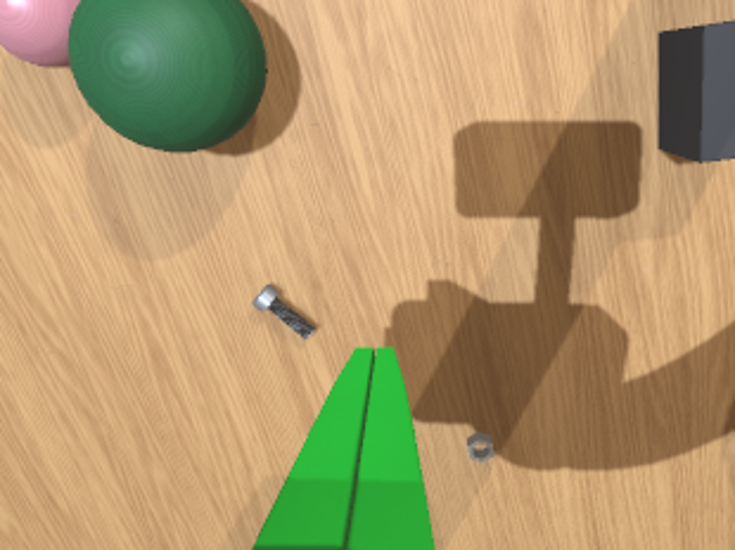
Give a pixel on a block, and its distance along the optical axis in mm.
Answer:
(729, 88), 177 mm

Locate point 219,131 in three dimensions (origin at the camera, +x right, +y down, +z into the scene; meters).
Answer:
(-0.052, -0.053, 0.193)

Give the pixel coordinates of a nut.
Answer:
(484,451)

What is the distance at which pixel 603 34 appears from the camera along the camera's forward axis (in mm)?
208

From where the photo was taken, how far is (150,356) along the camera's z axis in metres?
0.286

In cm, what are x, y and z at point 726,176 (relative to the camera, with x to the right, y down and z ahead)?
(15.9, -4.5, 22.4)

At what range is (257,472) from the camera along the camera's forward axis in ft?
1.008

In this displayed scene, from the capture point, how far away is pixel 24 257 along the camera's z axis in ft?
0.893

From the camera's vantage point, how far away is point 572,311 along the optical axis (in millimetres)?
254

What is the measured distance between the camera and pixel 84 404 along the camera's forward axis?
0.987 feet

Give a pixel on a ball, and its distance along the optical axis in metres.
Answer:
(167, 55), 0.168 metres

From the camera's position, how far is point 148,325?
280 mm

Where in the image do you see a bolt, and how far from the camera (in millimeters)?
[283,311], 259 millimeters

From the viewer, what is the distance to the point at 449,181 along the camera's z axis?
237mm
